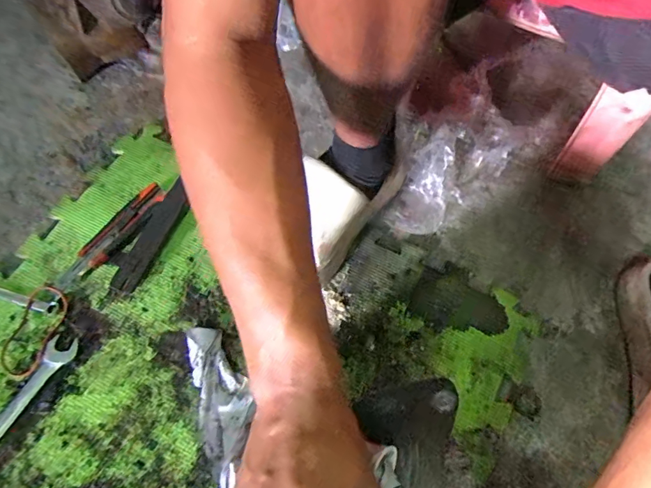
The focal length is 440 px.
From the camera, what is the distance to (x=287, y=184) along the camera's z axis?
0.911 feet

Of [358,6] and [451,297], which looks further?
[451,297]

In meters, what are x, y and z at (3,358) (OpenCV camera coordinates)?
(-0.351, 0.124, 0.482)

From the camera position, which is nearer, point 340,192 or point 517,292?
point 340,192

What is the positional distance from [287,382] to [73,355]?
0.336m

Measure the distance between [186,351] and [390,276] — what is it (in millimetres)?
249

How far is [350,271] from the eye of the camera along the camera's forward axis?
535 millimetres

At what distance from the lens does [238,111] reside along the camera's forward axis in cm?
25.8

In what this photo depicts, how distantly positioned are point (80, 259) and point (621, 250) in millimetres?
680

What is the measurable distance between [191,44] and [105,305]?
360 mm

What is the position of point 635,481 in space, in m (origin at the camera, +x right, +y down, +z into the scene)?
(0.136, 0.104, 0.193)

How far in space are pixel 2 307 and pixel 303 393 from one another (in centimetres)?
44.2

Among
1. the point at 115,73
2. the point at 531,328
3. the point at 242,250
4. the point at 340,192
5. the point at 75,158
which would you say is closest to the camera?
the point at 242,250

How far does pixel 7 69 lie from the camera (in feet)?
2.615

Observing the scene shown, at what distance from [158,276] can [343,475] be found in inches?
14.07

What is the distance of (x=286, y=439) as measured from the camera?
0.249 m

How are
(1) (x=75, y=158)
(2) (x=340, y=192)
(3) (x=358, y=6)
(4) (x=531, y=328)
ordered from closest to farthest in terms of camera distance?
(3) (x=358, y=6)
(2) (x=340, y=192)
(4) (x=531, y=328)
(1) (x=75, y=158)

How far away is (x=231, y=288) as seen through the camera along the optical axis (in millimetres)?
283

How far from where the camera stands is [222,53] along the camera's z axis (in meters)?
0.247

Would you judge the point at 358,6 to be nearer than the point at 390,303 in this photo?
Yes

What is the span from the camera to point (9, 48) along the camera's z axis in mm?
779

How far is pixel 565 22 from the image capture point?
1.360 feet

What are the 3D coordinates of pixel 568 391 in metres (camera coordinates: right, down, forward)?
(0.275, 0.167, 0.497)
